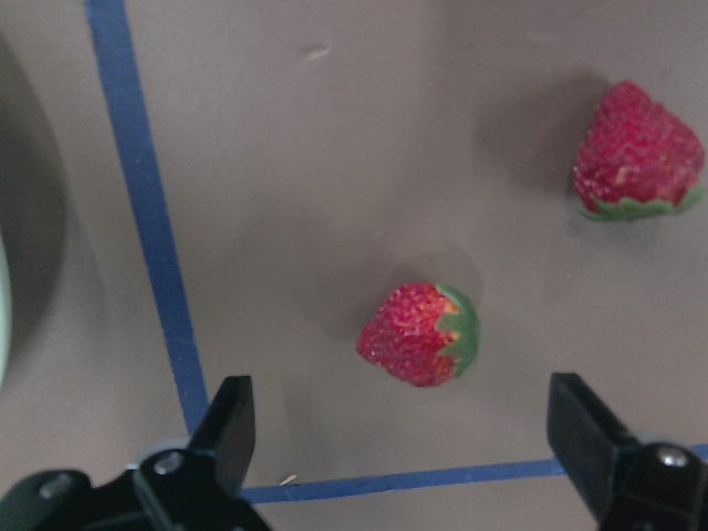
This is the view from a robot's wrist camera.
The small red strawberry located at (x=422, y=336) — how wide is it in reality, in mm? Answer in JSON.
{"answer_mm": 31}
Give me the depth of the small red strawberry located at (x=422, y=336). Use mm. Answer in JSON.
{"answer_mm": 148}
